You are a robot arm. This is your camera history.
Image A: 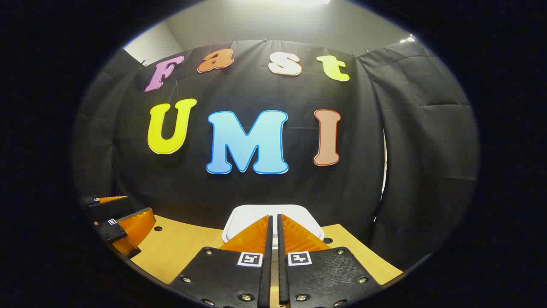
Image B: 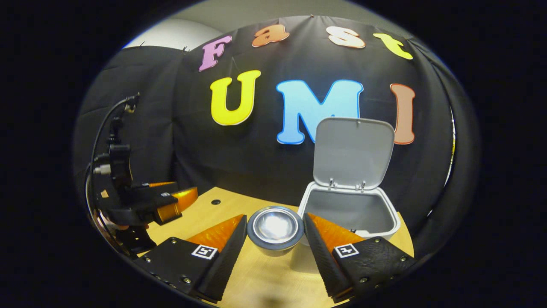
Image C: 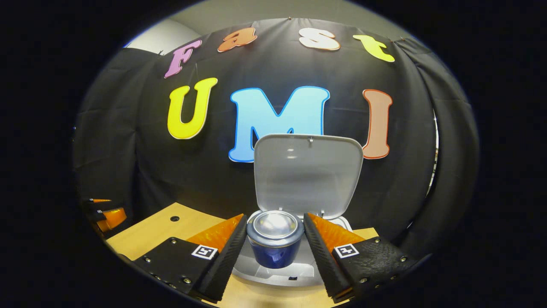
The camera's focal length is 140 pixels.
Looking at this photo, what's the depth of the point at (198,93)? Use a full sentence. Seen from the camera, the point at (198,93) lies at a depth of 0.461 meters.
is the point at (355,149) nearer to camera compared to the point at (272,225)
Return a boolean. false
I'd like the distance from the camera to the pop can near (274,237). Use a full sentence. Measured from the camera, the pop can near (274,237) is 0.098 meters away.
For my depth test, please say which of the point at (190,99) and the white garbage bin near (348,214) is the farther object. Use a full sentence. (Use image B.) In terms of distance to the camera, between the point at (190,99) and the white garbage bin near (348,214) the larger belongs to the point at (190,99).
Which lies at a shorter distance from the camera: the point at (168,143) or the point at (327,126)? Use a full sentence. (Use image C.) Of the point at (168,143) and the point at (327,126), the camera is closer to the point at (327,126).
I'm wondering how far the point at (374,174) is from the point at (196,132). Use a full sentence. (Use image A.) The vector from the point at (196,132) to the point at (374,174) has a length of 0.909 meters.
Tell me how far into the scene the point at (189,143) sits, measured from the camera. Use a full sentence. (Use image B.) The range from the camera to the point at (189,143) is 0.713 meters.
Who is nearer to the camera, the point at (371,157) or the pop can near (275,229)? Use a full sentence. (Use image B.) The nearer to the camera, of the point at (371,157) and the pop can near (275,229), is the pop can near (275,229).
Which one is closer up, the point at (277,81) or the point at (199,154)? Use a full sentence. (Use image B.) Looking at the point at (277,81) and the point at (199,154), what sits nearer the lens is the point at (277,81).
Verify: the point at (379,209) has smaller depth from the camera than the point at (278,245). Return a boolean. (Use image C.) false
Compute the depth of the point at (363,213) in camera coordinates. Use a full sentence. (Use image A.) The estimated depth of the point at (363,213) from the camera is 0.592 meters.
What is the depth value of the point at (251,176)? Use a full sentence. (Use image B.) Measured from the camera, the point at (251,176) is 0.663 meters away.
